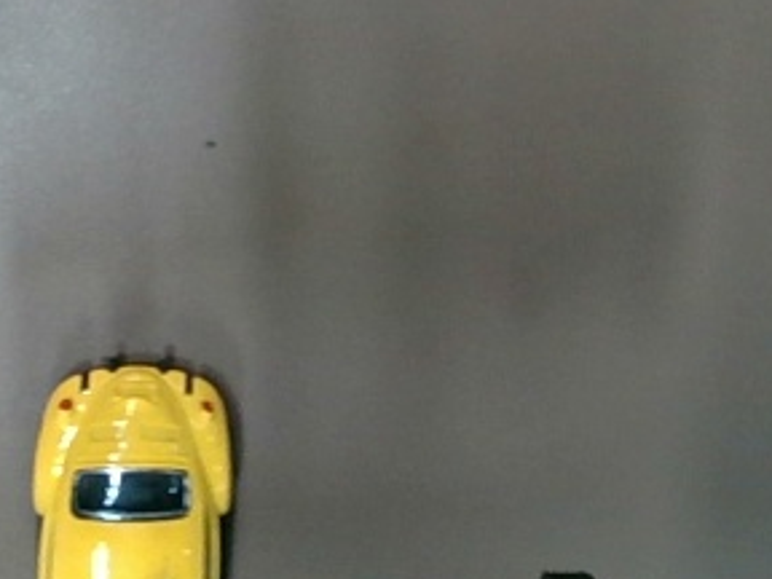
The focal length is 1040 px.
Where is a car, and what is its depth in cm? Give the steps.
Location: (130, 577)
Opposite edges: (35, 568), (222, 574)
Apparent size = √((222 − 35)² + (574 − 568)²) = 187 px
Actual size ≈ 4.3 cm
Depth = focal length × actual size / apparent size = 1040 × 4.3 / 187 = 23.9 cm
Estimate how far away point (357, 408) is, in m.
0.263
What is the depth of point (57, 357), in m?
0.252
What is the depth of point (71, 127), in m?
0.242
